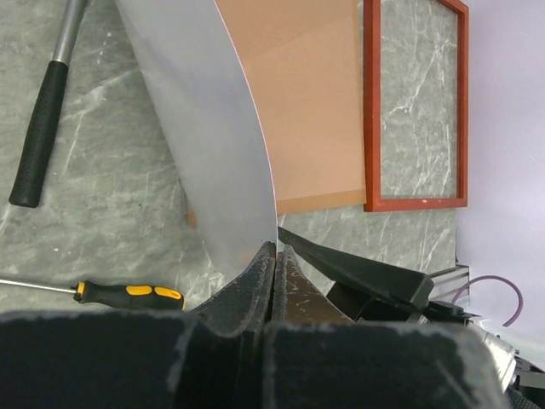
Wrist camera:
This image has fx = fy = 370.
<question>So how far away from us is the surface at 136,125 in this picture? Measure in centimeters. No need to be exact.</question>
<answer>About 38 centimeters.</answer>
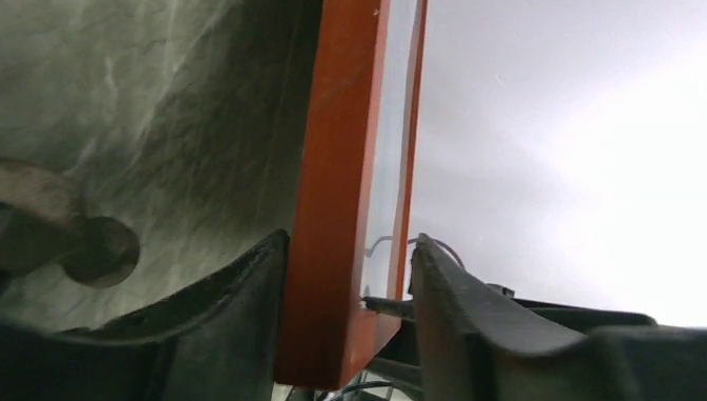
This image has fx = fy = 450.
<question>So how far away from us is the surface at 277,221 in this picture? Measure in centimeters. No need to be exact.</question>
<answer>About 30 centimeters.</answer>
